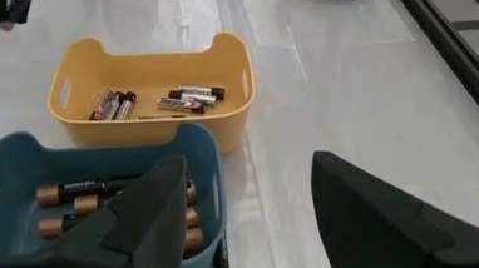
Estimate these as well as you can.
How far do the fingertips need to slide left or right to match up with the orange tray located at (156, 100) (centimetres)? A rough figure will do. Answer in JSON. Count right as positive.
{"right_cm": -6}
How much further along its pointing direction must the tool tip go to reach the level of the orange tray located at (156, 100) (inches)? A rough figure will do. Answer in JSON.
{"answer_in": 10}
